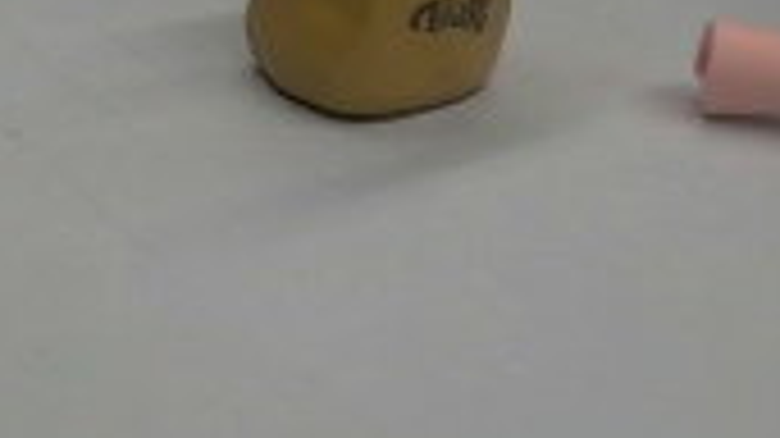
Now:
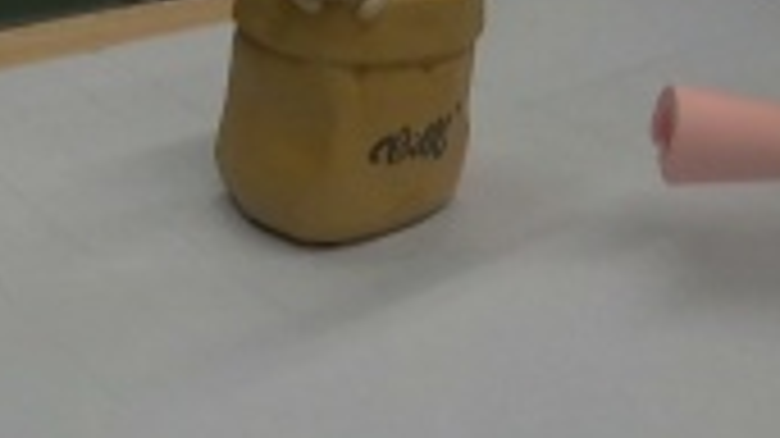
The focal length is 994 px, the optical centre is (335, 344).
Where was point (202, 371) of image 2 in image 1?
[232, 226]
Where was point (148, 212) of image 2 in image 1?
[172, 80]
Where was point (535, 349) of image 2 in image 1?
[576, 224]
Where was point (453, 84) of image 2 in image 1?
out of view
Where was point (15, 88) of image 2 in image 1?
out of view
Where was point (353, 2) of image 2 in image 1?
out of view
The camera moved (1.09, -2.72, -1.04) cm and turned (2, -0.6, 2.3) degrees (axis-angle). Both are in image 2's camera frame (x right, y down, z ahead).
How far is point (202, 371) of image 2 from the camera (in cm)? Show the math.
Same point in image 1: (232, 226)
Lens distortion: small
Corrected for the turn = (232, 226) rotated by (-2, 0.6, -2.3) degrees = (239, 265)
Parallax in y = 265 − 371 = -106 px
Pixels from centre = 265 − 344 = -79 px
Depth = (focal length × move down − pixels from centre × move ahead) ÷ parallax = (994 × (-2.72) − (-79) × (-1.04)) ÷ (-106) = (-2703.68 − 82.16) ÷ (-106) = -2785.84 ÷ (-106) = 26.3 cm
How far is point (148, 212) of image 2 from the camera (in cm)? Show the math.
Same point in image 1: (172, 80)
Lens distortion: small
Corrected for the turn = (172, 80) rotated by (-2, 0.6, -2.3) degrees = (174, 124)
Parallax in y = 124 − 212 = -88 px
Pixels from centre = 124 − 344 = -220 px
Depth = (focal length × move down − pixels from centre × move ahead) ÷ parallax = (994 × (-2.72) − (-220) × (-1.04)) ÷ (-88) = (-2703.68 − 228.8) ÷ (-88) = -2932.48 ÷ (-88) = 33.3 cm
